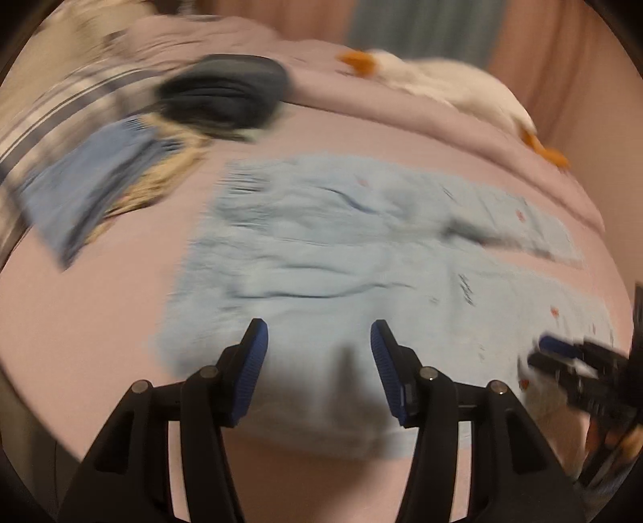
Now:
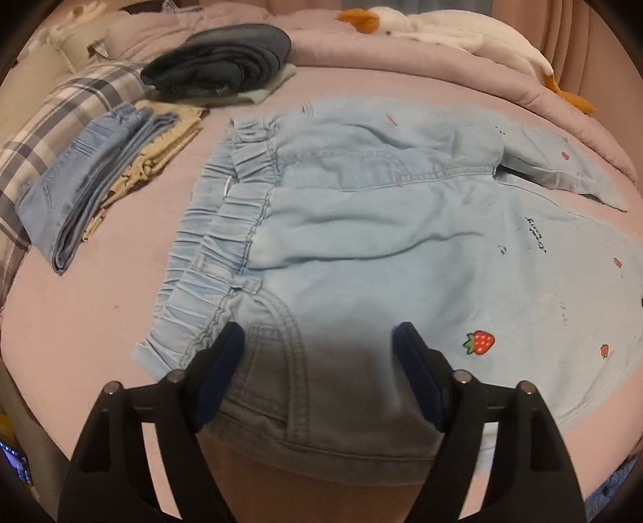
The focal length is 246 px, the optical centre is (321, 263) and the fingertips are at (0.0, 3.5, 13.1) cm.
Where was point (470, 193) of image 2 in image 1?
[411, 254]
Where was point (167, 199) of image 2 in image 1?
[171, 225]
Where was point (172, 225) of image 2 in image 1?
[176, 250]
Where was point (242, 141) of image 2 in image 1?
[239, 188]
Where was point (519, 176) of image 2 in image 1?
[465, 238]
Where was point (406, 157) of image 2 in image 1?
[367, 220]
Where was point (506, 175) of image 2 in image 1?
[453, 237]
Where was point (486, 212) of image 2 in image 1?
[422, 270]
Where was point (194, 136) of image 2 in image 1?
[196, 166]
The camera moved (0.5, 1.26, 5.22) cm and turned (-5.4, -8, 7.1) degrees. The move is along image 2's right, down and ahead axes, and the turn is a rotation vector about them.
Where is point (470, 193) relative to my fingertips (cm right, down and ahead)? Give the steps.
Match in image 1: (411, 254)
Lens distortion: too large to triangulate
Estimated depth ≈ 14.5 cm
Right of the camera ≈ 10.5 cm
Down from the camera ≈ -4.9 cm
Offset = (right, down, depth) - fingertips = (10.5, -4.9, 14.5) - (0.0, 3.5, 13.1) = (10.5, -8.4, 1.4) cm
If I closed now, would that point be between the fingertips? no
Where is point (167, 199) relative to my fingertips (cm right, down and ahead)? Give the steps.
Match in image 1: (171, 225)
Lens distortion: noticeable, but triangulation still works here
Corrected for the turn = (171, 225) rotated by (5.4, 8, -7.1) degrees = (208, 220)
Parallax in x = 208 - 167 = 41 px
Pixels from centre = 208 - 321 = -113 px
Depth = (focal length × move right - pixels from centre × move ahead) / parallax = (246 × 0.5 - (-113) × 5.22) / 41 = (123 - (-589.86)) / 41 = 712.86 / 41 = 17.4 cm
Right of the camera ≈ -13.1 cm
Down from the camera ≈ -5.4 cm
Offset = (right, down, depth) - fingertips = (-13.1, -5.4, 17.4) - (0.0, 3.5, 13.1) = (-13.1, -8.9, 4.3) cm
If I closed now, would that point be between the fingertips? no
